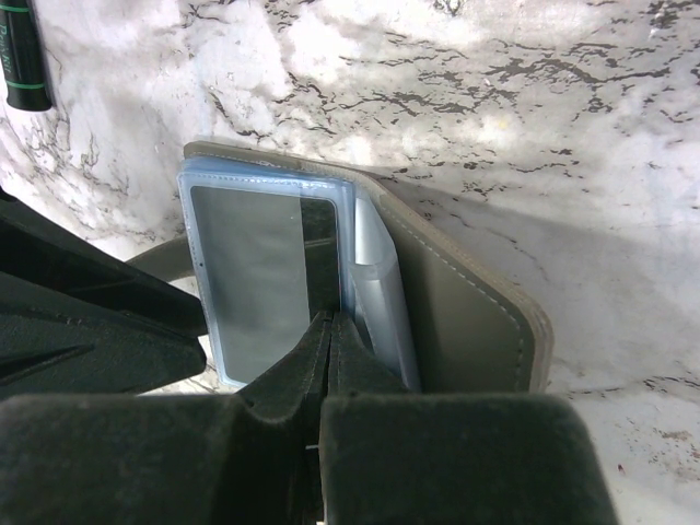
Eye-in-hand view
> Determine if the screwdriver is positioned left of the end effector. Return a boolean.
True
> In this picture, how far from the camera is the screwdriver?
20.9 cm.
